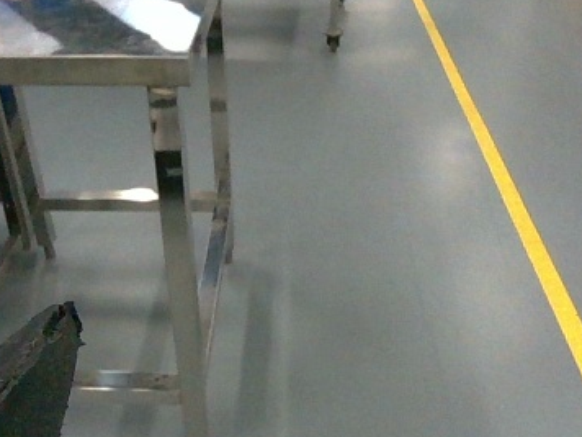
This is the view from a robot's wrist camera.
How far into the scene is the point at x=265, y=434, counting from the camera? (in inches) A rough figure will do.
51 inches
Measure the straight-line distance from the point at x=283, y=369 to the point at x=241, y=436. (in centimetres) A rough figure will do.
19 centimetres
